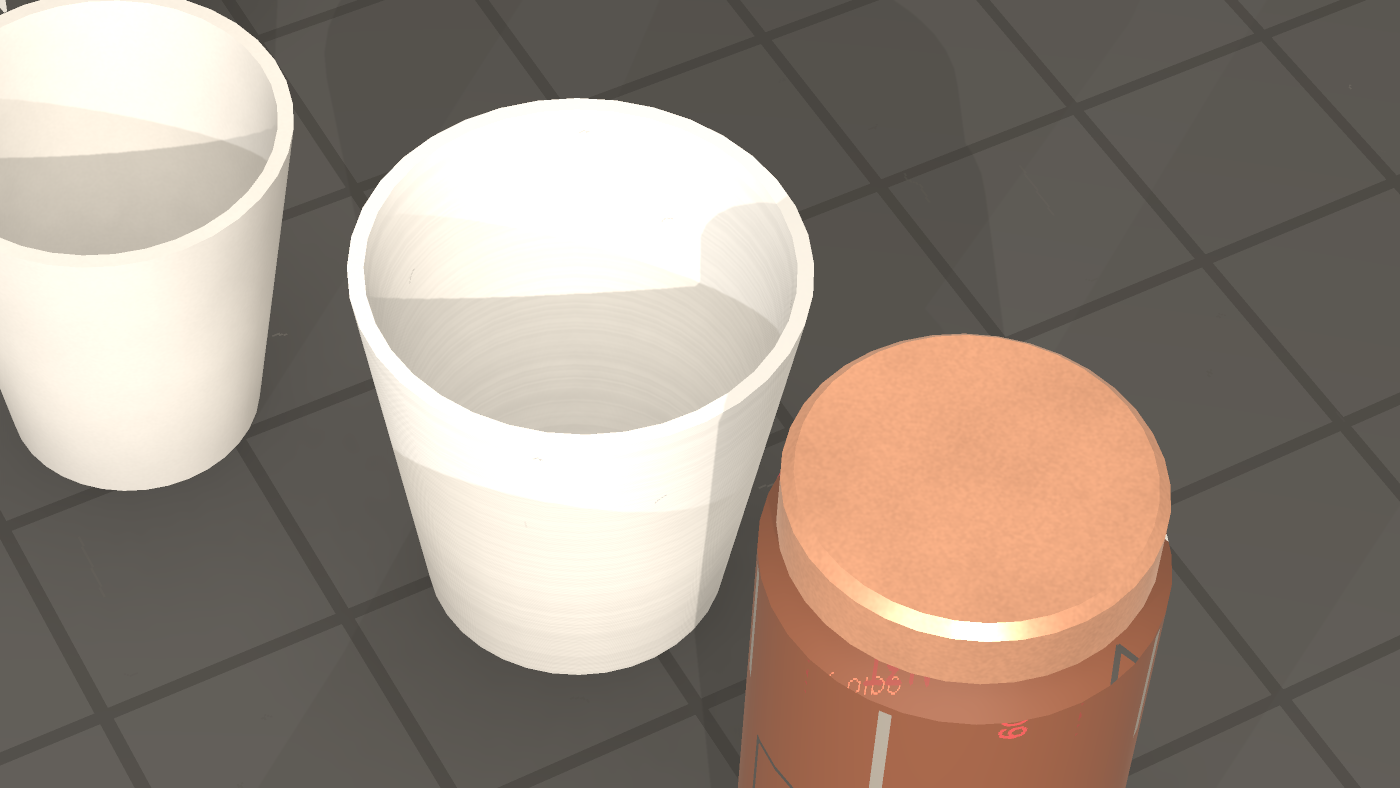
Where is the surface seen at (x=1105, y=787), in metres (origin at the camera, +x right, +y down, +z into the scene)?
(0.066, 0.064, 0.589)

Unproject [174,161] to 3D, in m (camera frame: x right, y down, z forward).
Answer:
(-0.105, -0.047, 0.725)

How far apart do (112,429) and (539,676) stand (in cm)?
9.6

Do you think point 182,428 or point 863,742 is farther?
point 182,428

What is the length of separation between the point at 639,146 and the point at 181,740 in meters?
0.142

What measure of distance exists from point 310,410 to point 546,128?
0.095m

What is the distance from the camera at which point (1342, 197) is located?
0.788m

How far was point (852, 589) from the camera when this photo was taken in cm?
54.7

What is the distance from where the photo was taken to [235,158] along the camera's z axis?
714 millimetres

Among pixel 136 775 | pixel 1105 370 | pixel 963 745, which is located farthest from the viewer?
pixel 1105 370

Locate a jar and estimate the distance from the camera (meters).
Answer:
(957,576), 0.547 meters

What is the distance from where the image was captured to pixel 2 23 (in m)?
0.695

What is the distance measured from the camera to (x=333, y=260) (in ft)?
2.511

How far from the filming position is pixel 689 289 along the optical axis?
27.45 inches

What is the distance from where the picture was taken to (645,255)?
27.47 inches

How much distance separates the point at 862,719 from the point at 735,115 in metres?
0.261

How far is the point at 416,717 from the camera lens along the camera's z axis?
0.692 meters

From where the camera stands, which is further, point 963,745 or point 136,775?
point 136,775
